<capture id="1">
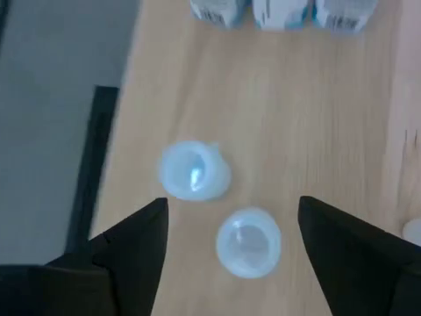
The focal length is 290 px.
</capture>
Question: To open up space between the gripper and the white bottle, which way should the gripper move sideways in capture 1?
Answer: left

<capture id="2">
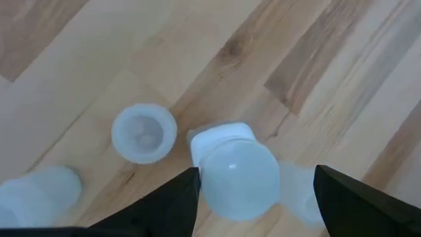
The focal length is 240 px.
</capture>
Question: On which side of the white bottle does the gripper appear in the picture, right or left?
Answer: right

